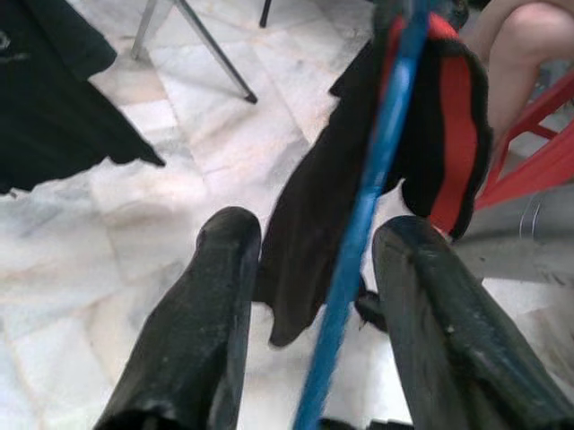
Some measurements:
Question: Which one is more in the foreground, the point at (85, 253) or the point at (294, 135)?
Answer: It's the point at (85, 253).

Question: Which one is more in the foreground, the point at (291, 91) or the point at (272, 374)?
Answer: It's the point at (272, 374).

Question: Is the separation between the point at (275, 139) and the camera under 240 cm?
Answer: Yes.

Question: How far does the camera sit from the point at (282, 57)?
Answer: 115.1 cm from the camera.

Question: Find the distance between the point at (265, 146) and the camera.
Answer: 101.2 cm from the camera.

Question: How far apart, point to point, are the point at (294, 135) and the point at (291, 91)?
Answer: Roughly 16.2 cm.

